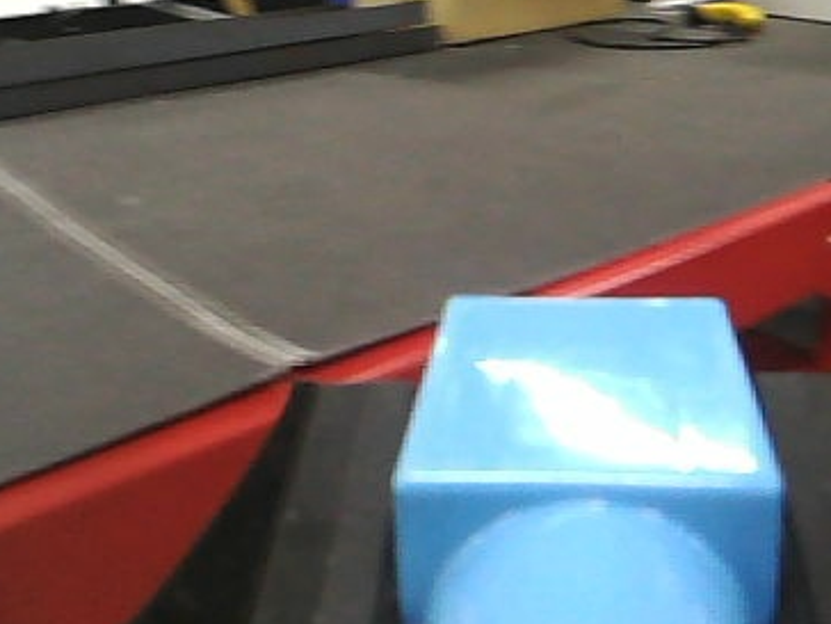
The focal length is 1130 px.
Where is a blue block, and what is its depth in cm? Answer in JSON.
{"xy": [590, 492], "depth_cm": 9.2}
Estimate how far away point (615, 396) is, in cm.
10.4
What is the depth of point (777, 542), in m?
0.09
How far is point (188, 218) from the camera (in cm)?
107.3
